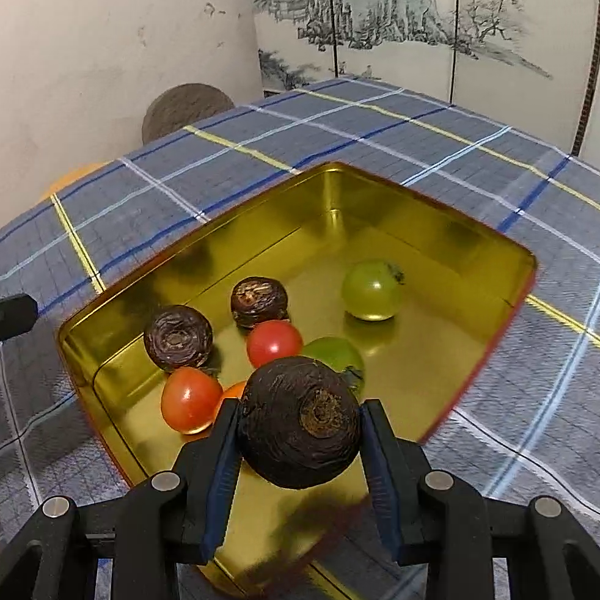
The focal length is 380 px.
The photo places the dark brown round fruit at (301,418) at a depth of 10 centimetres.
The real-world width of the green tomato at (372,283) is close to 3 centimetres.
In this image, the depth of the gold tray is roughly 30 centimetres.
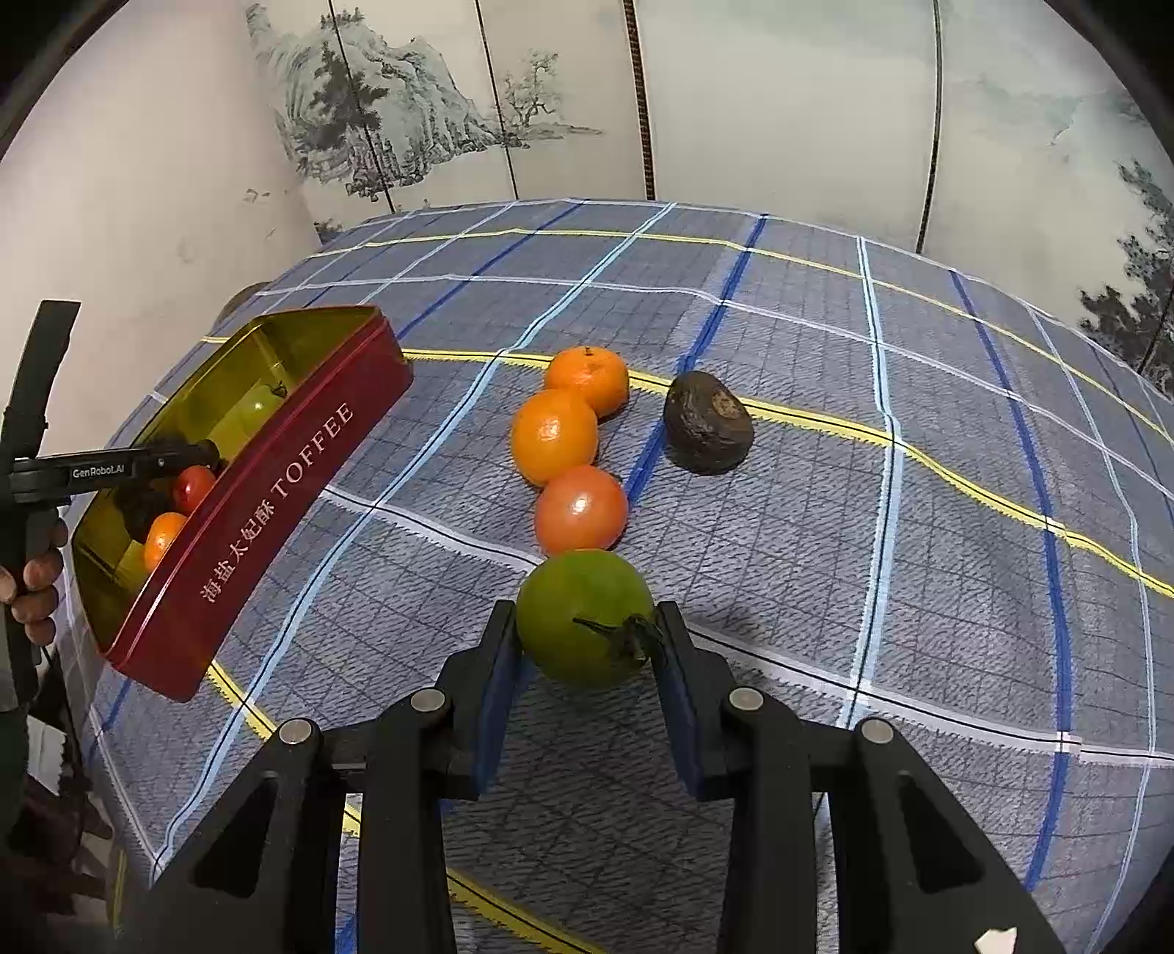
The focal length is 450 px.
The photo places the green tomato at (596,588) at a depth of 10 centimetres.
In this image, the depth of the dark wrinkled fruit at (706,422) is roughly 16 centimetres.
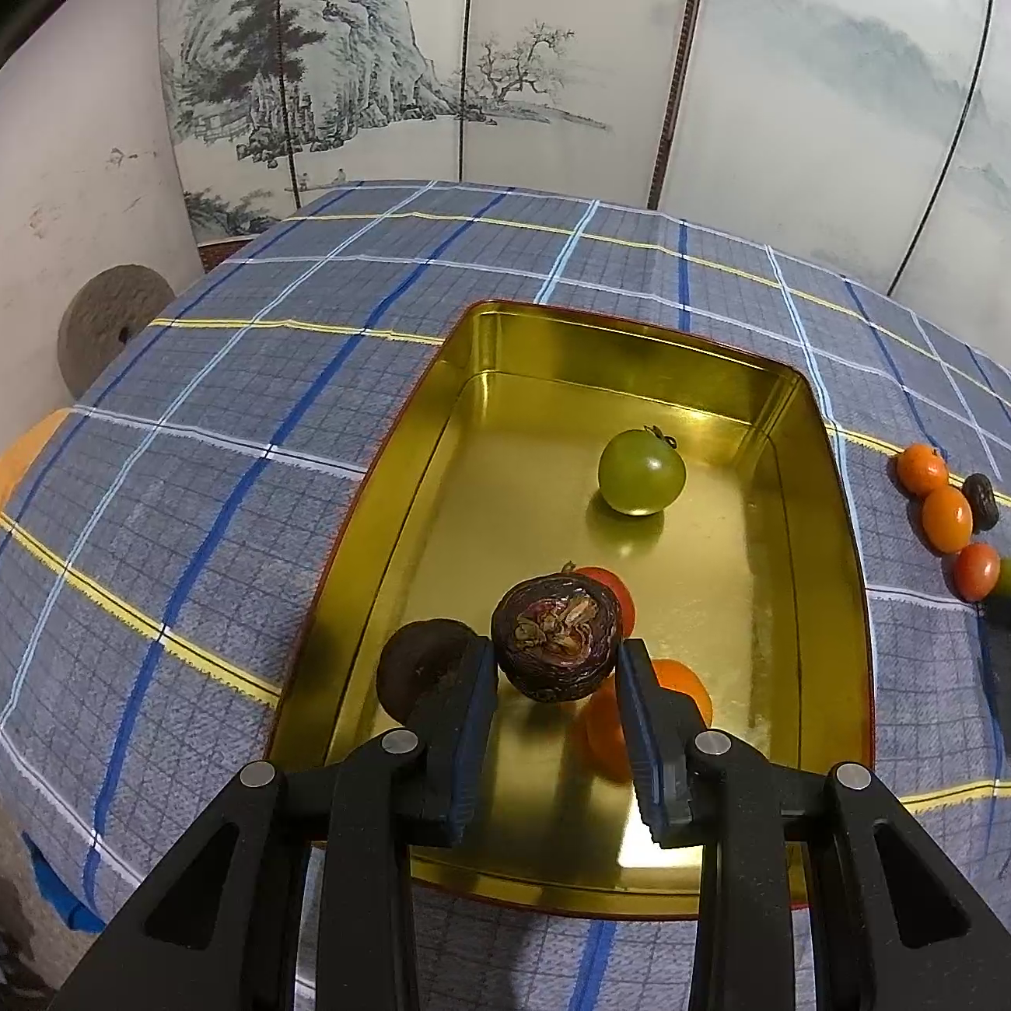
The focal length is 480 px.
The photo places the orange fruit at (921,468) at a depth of 23 centimetres.
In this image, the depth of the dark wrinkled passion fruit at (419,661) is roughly 14 centimetres.
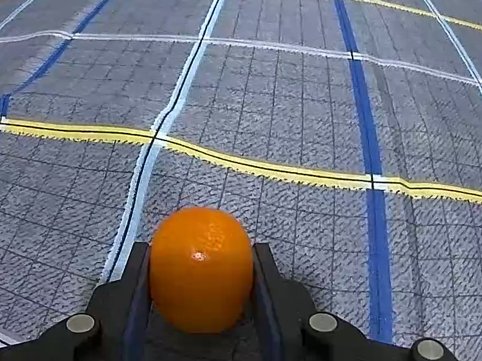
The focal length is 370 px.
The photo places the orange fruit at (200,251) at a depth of 10 centimetres.
